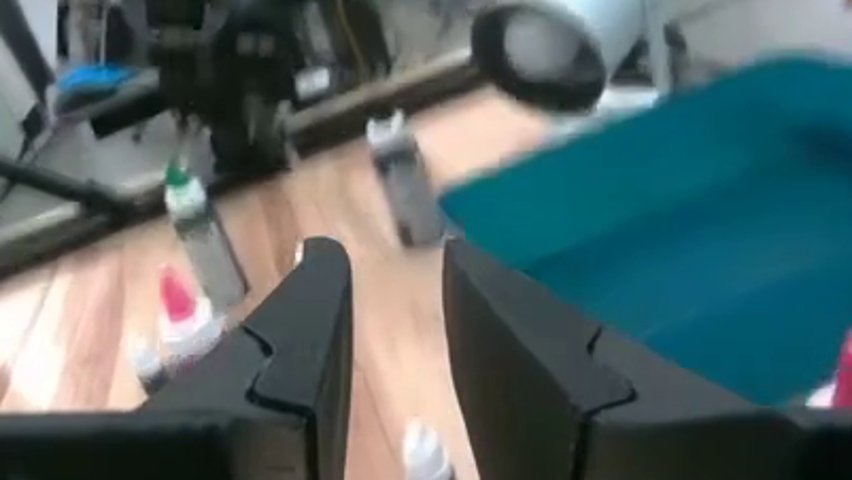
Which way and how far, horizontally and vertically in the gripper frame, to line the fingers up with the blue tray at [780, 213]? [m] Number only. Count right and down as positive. [0.249, 0.120]
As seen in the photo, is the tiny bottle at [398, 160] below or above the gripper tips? Above
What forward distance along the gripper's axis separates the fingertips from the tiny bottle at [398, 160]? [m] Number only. 0.351
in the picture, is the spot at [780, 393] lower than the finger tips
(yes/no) Yes
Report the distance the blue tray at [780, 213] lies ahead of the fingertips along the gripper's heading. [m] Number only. 0.263
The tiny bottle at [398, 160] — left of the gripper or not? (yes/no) No
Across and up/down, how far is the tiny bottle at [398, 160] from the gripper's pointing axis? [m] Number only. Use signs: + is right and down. [0.035, 0.122]
